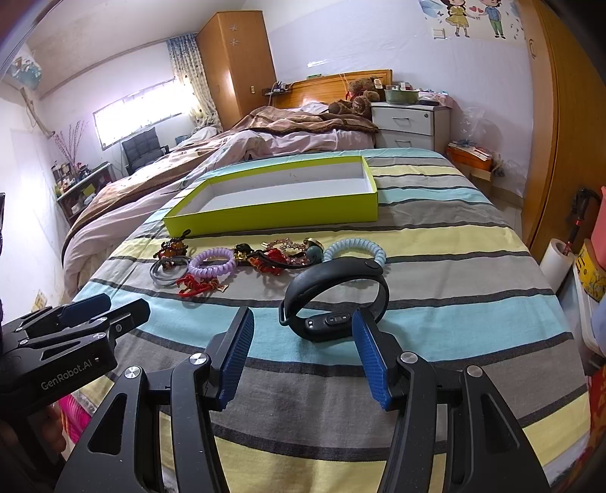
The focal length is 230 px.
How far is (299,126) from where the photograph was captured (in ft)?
3.666

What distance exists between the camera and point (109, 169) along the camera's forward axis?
1.705m

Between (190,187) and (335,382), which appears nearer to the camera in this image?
(335,382)

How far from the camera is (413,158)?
394 mm

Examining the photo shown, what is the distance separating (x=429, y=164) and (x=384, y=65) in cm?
163.5

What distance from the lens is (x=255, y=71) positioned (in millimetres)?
1956

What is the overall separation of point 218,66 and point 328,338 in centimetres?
293.0

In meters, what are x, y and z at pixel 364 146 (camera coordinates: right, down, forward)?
(0.370, -0.628, 1.226)

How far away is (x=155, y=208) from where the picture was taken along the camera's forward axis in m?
0.662

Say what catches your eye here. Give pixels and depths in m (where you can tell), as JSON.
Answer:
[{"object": "wooden wardrobe", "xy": [561, 133]}, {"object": "empty yellow-green tray", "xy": [273, 212], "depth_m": 0.252}, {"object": "black wristband", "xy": [335, 300], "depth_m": 0.171}]

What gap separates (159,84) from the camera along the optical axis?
6.292ft

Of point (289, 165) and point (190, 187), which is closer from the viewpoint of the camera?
point (289, 165)

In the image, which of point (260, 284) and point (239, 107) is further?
point (239, 107)

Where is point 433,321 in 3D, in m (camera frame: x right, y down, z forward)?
(0.091, 0.046, 0.137)

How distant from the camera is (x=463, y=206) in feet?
0.772

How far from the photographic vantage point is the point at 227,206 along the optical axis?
0.344 metres

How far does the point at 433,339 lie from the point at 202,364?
13.4 cm

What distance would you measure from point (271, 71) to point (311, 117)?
4.853 ft
